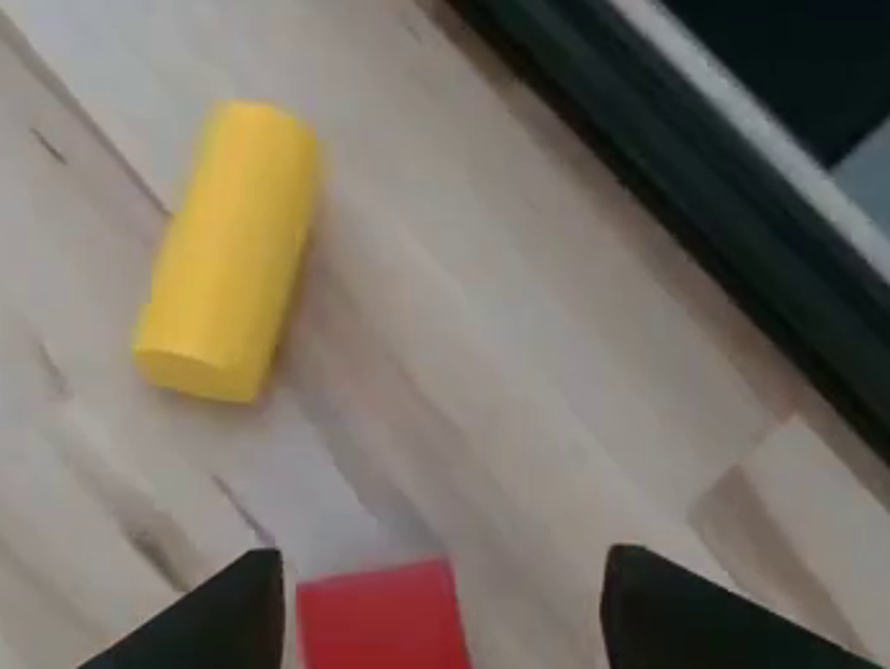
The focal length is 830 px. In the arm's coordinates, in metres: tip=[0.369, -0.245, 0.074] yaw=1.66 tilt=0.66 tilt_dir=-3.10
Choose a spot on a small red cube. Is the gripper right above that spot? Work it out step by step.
Small red cube: at (384, 649)
Going straight down, the gripper lands at: (417, 617)
Offset right in the picture ≈ -0.007 m
Offset up in the picture ≈ -0.005 m
Picture right, in the arm's axes = (cos(yaw), sin(yaw)) = (cos(1.66), sin(1.66)) = (-0.089, 0.996)
Picture up, in the arm's axes = (-sin(yaw), cos(yaw)) = (-0.996, -0.089)
Move = offset right · picture right + offset up · picture up = -0.007 · (-0.089, 0.996) + (-0.005) · (-0.996, -0.089) = (0.006, -0.007) m
Target = tip + move = (0.369, -0.245) + (0.006, -0.007) = (0.375, -0.252) m
Distance to move = √(0.006² + (-0.007)²) = 0.009 m
Lined up (within 0.02 m)? 0.009 < 0.02, so yes
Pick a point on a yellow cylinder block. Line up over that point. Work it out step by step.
Yellow cylinder block: at (230, 248)
Going straight down, the gripper lands at: (417, 617)
Offset right in the picture ≈ -0.037 m
Offset up in the picture ≈ 0.071 m
Picture right, in the arm's axes = (cos(yaw), sin(yaw)) = (cos(1.66), sin(1.66)) = (-0.089, 0.996)
Picture up, in the arm's axes = (-sin(yaw), cos(yaw)) = (-0.996, -0.089)
Move = offset right · picture right + offset up · picture up = -0.037 · (-0.089, 0.996) + 0.071 · (-0.996, -0.089) = (-0.067, -0.043) m
Target = tip + move = (0.369, -0.245) + (-0.067, -0.043) = (0.302, -0.288) m
Distance to move = √((-0.067)² + (-0.043)²) = 0.080 m
Lined up before the move (within 0.02 m)? 0.080 ≥ 0.02, so no
